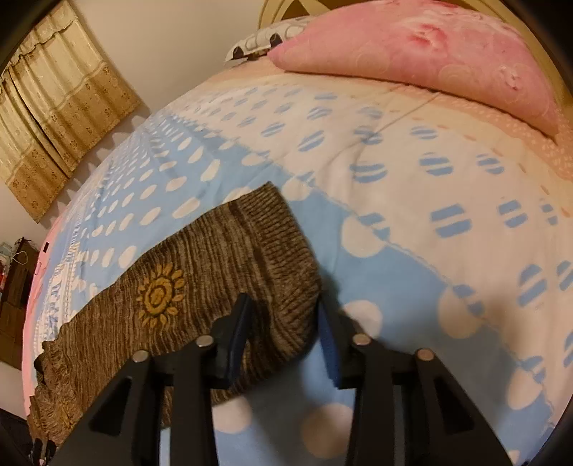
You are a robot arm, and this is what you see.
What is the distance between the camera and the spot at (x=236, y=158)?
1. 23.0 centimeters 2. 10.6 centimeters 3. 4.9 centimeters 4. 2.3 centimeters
1
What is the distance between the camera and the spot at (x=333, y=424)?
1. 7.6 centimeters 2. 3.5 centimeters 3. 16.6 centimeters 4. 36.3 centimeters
1
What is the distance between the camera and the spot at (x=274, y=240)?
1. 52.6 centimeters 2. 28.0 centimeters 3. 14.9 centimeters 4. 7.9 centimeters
3
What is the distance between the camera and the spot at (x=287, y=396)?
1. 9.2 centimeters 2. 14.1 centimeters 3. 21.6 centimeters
1
